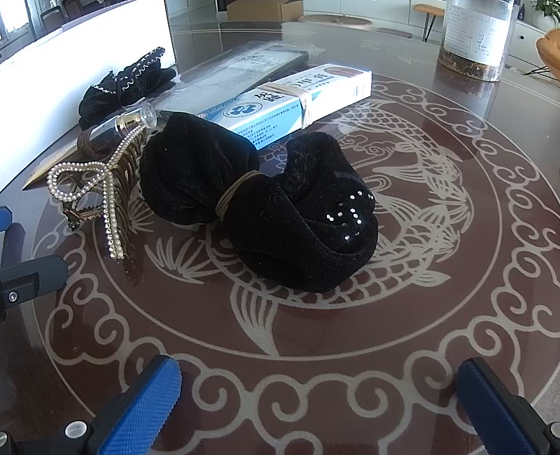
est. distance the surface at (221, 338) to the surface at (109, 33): 329 mm
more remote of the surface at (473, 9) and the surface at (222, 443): the surface at (473, 9)
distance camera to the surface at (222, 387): 107 mm
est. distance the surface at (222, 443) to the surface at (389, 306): 83 mm
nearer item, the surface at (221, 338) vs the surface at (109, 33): the surface at (221, 338)
